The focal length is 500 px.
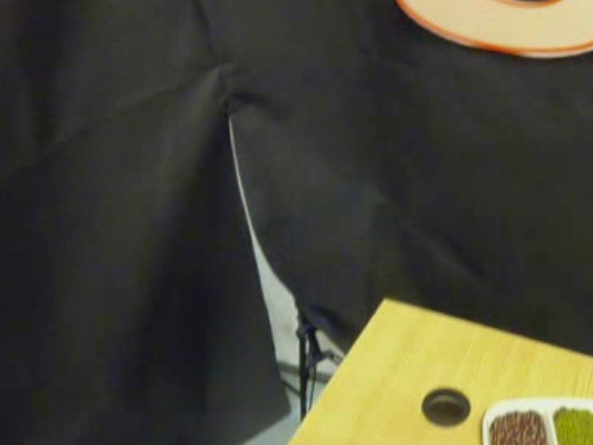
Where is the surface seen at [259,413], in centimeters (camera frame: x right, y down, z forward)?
(-11.0, 53.6, 116.3)

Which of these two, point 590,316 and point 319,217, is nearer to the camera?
point 590,316

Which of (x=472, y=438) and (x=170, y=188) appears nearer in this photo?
(x=472, y=438)

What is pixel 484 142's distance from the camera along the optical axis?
0.579m

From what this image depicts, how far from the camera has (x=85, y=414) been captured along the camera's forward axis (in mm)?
684

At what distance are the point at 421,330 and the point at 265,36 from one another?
1.765ft

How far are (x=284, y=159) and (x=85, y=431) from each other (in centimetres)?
59.4

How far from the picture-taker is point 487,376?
512 mm

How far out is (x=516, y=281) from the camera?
2.131ft

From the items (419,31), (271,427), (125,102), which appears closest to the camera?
(419,31)

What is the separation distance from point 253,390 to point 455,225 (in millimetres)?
712

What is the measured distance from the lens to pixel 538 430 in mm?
425

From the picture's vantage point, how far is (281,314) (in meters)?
1.127

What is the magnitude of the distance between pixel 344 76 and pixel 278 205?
0.324 metres

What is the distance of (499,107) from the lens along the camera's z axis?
541 mm

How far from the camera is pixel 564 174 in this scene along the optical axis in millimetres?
523

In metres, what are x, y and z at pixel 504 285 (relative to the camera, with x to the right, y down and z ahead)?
(0.301, 0.097, 0.667)

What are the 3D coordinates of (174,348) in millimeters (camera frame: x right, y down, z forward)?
(-227, 242, 851)

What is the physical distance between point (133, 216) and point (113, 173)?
0.086m

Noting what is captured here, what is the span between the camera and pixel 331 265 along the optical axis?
0.910 m

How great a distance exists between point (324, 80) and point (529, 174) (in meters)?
0.321

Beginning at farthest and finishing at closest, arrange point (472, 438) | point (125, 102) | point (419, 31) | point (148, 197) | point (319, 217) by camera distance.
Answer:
point (319, 217) → point (148, 197) → point (125, 102) → point (419, 31) → point (472, 438)
